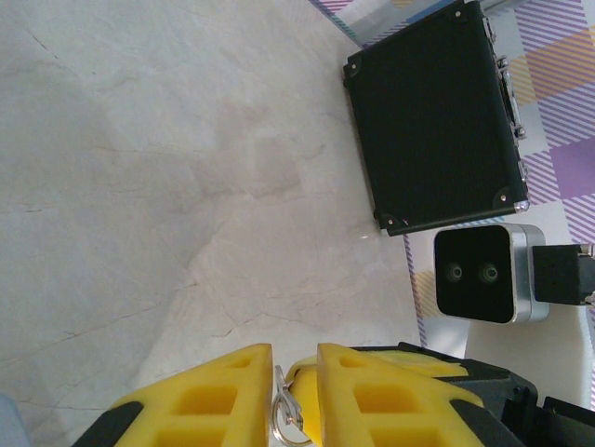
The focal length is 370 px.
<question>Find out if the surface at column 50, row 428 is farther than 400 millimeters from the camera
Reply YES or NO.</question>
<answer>NO</answer>
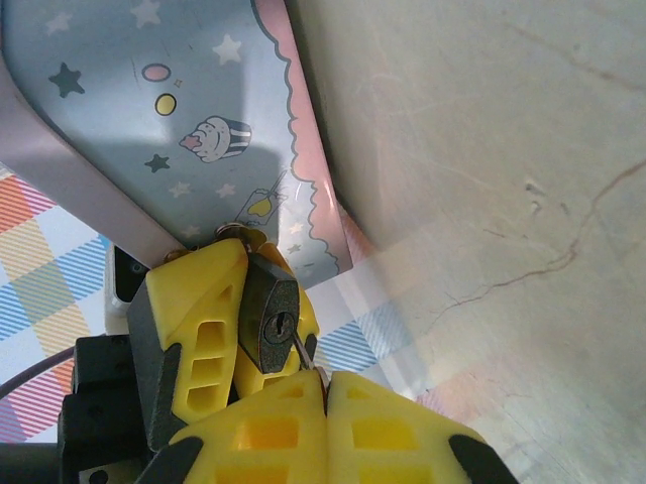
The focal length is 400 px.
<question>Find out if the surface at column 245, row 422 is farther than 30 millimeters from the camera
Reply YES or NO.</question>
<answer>YES</answer>
